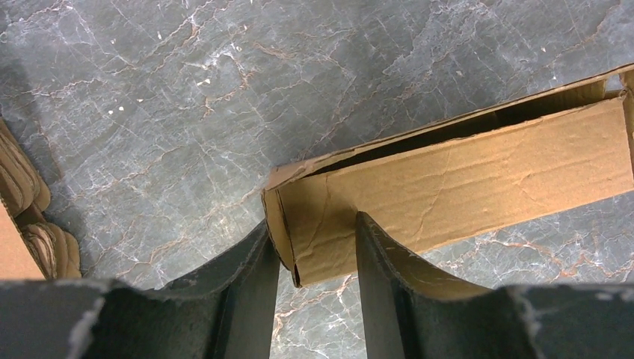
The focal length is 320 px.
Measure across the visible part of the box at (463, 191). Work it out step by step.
Physical size ≈ 6.2 cm
Edge pixels: (444, 122), (476, 234)
Size in pixels = sqrt((476 - 444)^2 + (234 - 122)^2) = 116 px
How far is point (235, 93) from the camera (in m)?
0.23
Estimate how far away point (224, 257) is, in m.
0.09
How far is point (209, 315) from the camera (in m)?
0.05
